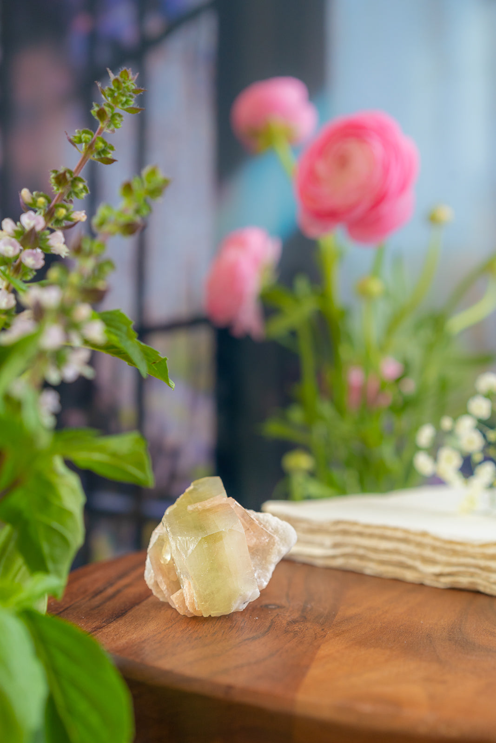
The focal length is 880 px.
Width-wise, the crystal specimen seen at 213,551 comes in at 4.8 cm.
Side to side, the width of the pink ranunculus flower seen at 357,178 is about 7.3 cm.
Of the crystal specimen seen at 213,551 and the pink ranunculus flower seen at 357,178, the one sitting further away is the pink ranunculus flower.
Relative to the camera, the green flower stem seen at 332,313 sits at a depth of 51.1 cm.
